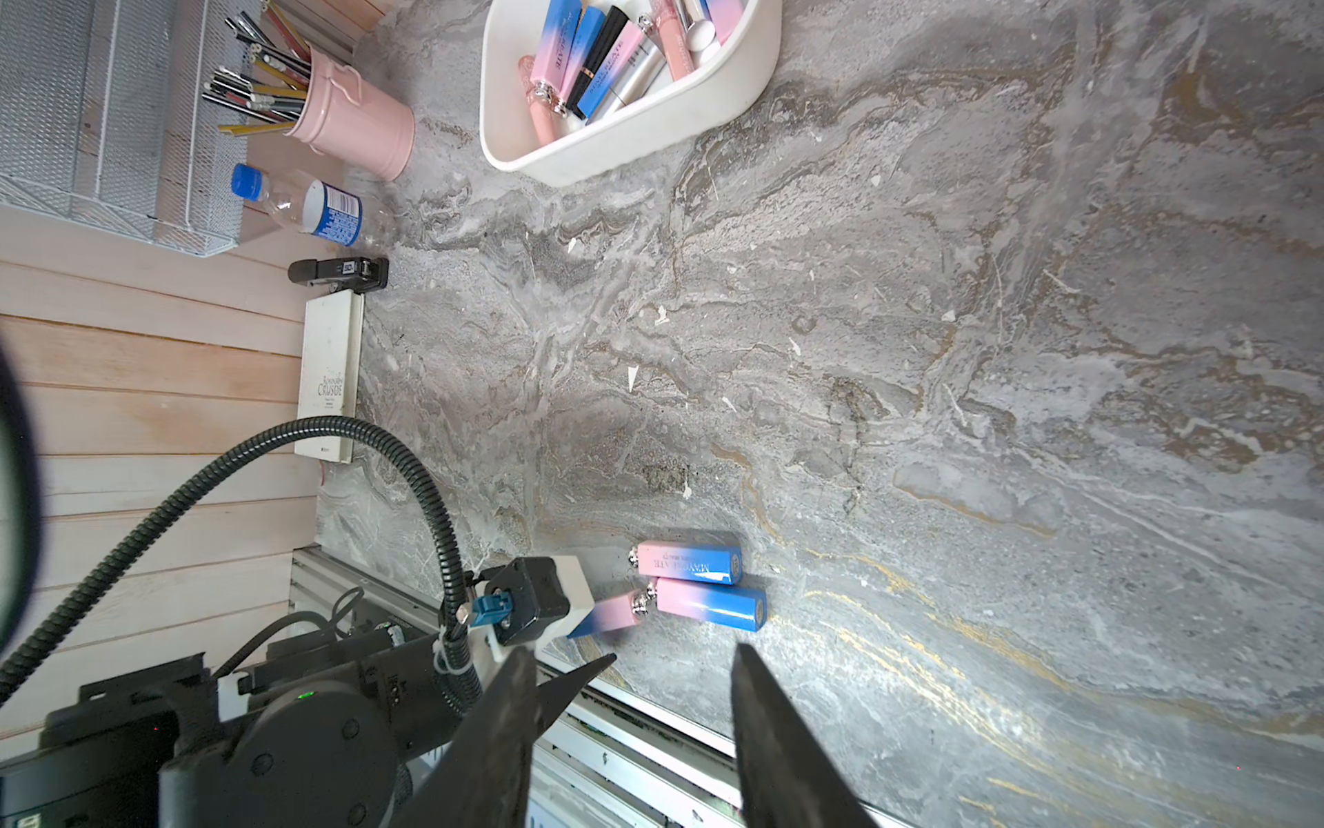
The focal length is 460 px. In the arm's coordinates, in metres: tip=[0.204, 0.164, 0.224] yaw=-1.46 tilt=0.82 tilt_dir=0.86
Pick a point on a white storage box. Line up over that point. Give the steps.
White storage box: pixel (705, 99)
Where the gripper would land: (855, 537)
Gap right in the image ≈ -0.068 m
Gap up in the image ≈ 0.251 m
Image right, in the arm's axes = (cos(yaw), sin(yaw)) = (cos(-1.46), sin(-1.46)) = (0.111, -0.994)
Image up, in the arm's axes = (-sin(yaw), cos(yaw)) = (0.994, 0.111)
Move = gap right × image right + gap up × image up = -0.068 × (0.111, -0.994) + 0.251 × (0.994, 0.111) = (0.242, 0.095) m
New position = tip + move = (0.204, 0.164) + (0.242, 0.095) = (0.446, 0.259) m
Length of the move = √(0.242² + 0.095²) = 0.260 m
Already lined up (within 0.02 m)? 0.260 ≥ 0.02, so no
